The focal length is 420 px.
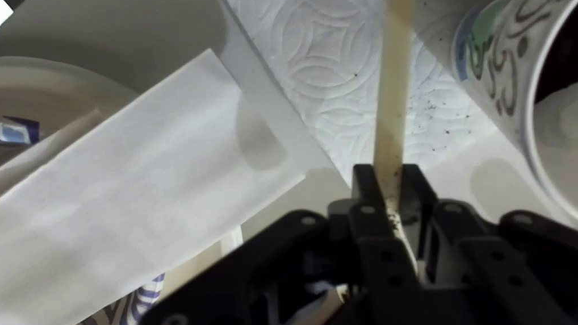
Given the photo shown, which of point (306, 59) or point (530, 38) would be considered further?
point (306, 59)

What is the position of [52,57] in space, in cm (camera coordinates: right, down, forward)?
(-12.8, -5.7, 23.1)

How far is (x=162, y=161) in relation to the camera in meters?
0.209

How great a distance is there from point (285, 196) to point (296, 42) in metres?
0.090

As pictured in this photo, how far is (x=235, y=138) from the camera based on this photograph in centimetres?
20.9

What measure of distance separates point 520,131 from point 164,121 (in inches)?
6.00

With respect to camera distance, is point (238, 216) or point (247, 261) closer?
point (247, 261)

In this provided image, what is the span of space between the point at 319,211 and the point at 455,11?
0.442 ft

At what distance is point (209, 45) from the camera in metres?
0.224

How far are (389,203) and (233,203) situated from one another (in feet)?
0.293

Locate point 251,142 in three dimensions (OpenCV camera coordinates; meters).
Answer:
(-0.019, -0.010, 0.211)

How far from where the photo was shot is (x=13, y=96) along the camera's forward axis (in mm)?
221

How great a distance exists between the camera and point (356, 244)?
104 mm

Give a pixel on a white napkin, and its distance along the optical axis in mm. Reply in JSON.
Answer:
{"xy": [130, 191], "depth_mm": 215}

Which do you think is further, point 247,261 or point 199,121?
point 199,121

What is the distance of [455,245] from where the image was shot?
0.339ft

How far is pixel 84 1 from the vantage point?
0.220 m

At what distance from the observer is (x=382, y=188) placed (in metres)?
0.162
